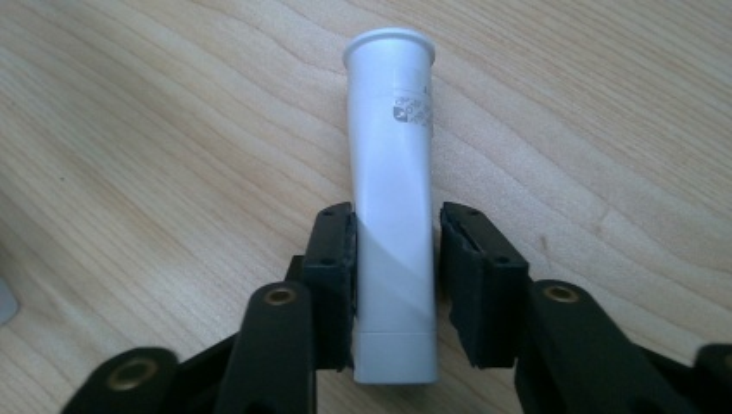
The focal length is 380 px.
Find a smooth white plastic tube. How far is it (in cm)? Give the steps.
Pixel: (389, 54)
Endpoints: (389, 28), (391, 382)
Apparent span = sqrt((391 - 389)^2 + (382 - 28)^2) = 354 px
True span ≈ 8.5 cm
Depth = focal length * true span / apparent span = 380 * 8.5 / 354 = 9.1 cm
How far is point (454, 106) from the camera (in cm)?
12.2
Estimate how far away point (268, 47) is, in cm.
12.6
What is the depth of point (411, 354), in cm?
8.6
